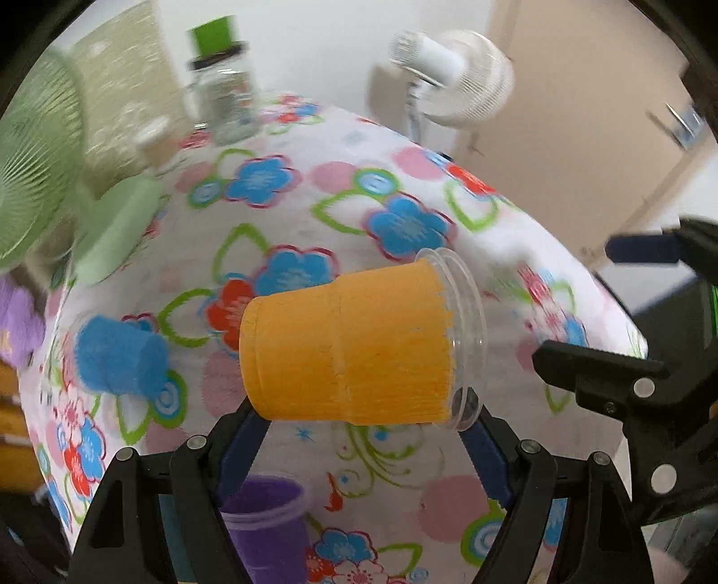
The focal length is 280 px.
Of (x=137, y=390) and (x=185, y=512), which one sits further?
(x=137, y=390)

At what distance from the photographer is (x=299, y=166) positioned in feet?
0.906

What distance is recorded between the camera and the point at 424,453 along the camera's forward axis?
17.8cm

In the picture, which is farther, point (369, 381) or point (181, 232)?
point (181, 232)

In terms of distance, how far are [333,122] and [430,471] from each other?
0.413m

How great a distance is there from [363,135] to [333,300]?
0.998ft

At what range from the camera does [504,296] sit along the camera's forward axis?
223mm

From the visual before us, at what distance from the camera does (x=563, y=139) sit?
2.297ft

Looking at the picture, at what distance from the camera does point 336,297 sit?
9.3 centimetres

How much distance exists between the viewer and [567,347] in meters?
0.075

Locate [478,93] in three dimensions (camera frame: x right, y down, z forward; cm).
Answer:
(25.3, -47.6, 41.7)

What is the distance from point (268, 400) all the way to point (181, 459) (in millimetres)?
38

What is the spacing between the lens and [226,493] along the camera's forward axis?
0.063m

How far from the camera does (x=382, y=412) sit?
0.089 meters

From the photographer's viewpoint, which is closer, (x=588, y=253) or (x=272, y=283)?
(x=272, y=283)

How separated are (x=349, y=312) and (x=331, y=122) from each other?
0.347 meters

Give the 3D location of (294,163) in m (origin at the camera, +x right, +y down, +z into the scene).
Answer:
(-0.077, -0.172, 0.279)

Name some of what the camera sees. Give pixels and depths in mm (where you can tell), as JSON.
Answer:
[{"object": "flowered tablecloth", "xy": [313, 225], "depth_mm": 245}, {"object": "orange cup", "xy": [354, 344], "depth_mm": 85}, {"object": "blue cup", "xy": [118, 355]}, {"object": "purple cup", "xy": [269, 521], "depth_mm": 105}]
